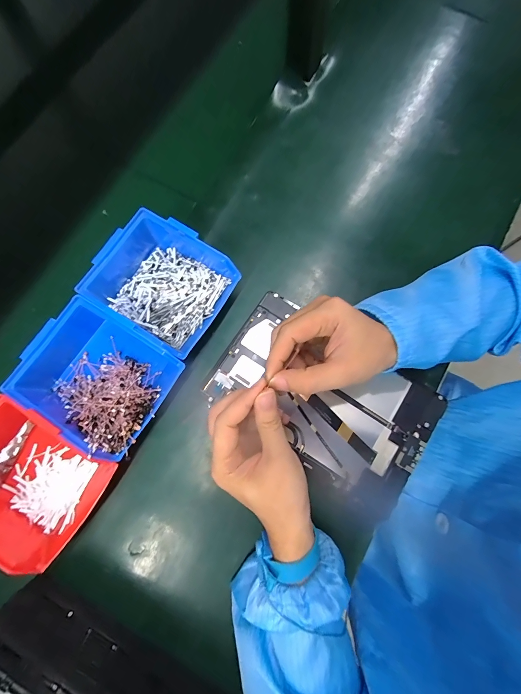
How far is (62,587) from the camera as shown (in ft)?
1.015

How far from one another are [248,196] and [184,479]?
385mm

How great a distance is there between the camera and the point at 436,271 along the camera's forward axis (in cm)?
35.2

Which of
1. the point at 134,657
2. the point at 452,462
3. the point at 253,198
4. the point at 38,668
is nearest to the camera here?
the point at 38,668

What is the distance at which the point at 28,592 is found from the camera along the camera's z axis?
28.8 cm

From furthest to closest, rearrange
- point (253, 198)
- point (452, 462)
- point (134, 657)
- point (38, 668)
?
point (253, 198) → point (452, 462) → point (134, 657) → point (38, 668)

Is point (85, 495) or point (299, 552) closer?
point (299, 552)

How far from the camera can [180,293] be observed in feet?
1.216

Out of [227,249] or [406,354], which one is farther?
[227,249]

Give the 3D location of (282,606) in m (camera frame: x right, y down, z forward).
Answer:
(0.018, 0.214, 0.251)

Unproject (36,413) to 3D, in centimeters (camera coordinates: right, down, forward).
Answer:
(-21.8, 6.5, 29.6)

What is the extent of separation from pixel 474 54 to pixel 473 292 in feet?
1.460

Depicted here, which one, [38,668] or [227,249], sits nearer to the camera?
[38,668]

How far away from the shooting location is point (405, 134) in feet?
1.444

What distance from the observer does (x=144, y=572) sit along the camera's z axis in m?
0.328

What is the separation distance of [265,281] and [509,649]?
39.5 cm

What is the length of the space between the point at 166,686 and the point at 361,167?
62.8 cm

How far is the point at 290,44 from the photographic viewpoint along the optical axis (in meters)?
0.451

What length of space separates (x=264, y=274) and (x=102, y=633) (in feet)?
1.366

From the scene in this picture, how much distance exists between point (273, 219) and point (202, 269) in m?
0.135

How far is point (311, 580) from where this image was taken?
0.262m

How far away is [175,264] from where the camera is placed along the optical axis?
0.379 metres

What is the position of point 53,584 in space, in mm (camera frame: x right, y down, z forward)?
(-209, 241, 308)
